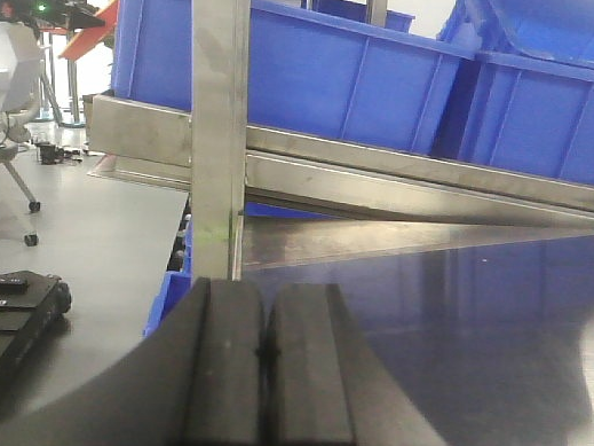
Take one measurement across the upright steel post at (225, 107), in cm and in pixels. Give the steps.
True size ≈ 6.1 cm
Endpoints: (193, 106), (246, 108)
Apparent size = √((246 − 193)² + (108 − 106)²) = 53 px
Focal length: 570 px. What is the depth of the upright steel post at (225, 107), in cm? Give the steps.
Distance from the camera = focal length × true size ÷ apparent size = 570 × 6.1 ÷ 53 = 65.6 cm
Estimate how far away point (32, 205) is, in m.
2.892
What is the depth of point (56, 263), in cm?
231.5
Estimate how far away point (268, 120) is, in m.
0.750
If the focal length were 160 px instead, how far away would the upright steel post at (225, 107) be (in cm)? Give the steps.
Distance from the camera = focal length × true size ÷ apparent size = 160 × 6.1 ÷ 53 = 18.4 cm
